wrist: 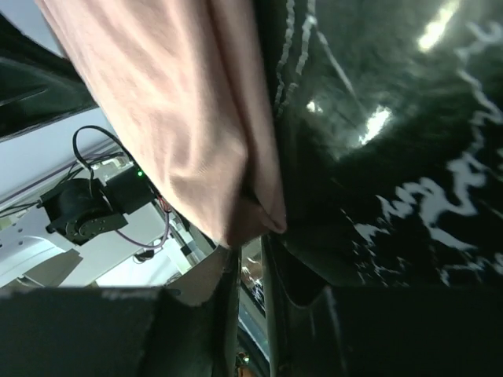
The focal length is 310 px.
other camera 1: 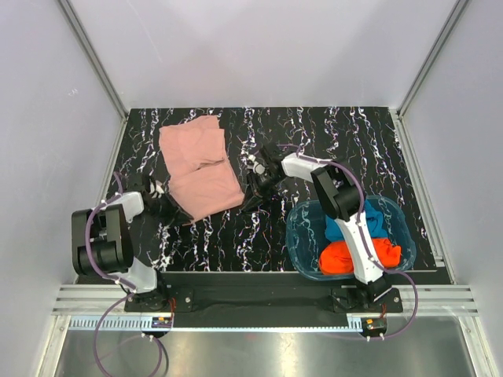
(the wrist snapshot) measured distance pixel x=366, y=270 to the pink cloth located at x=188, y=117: 6.8 cm
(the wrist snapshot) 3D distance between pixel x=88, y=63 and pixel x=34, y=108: 13.6 cm
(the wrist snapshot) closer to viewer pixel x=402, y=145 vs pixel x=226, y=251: pixel x=402, y=145
